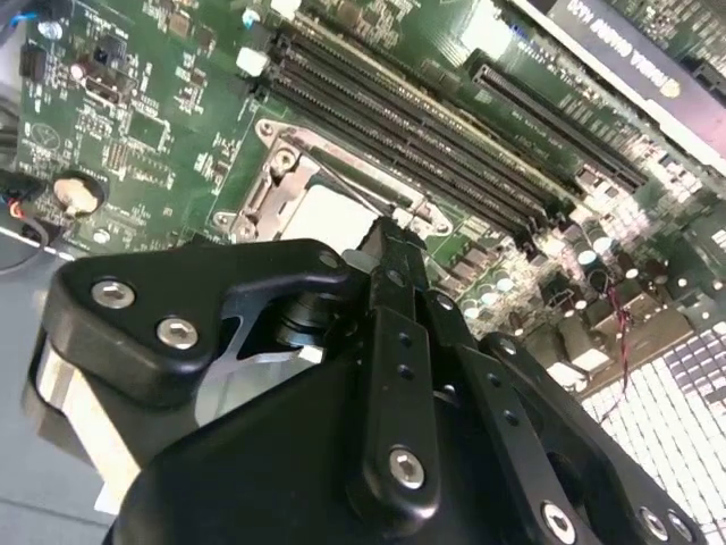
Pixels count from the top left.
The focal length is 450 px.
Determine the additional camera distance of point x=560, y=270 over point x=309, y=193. roughly 0.031 metres
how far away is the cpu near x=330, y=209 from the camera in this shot roughly 0.207 metres
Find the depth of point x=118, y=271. roughly 0.075 metres
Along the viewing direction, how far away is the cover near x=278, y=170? roughly 0.202 metres
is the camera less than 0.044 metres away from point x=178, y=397 nope
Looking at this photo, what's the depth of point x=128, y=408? roughly 0.066 metres
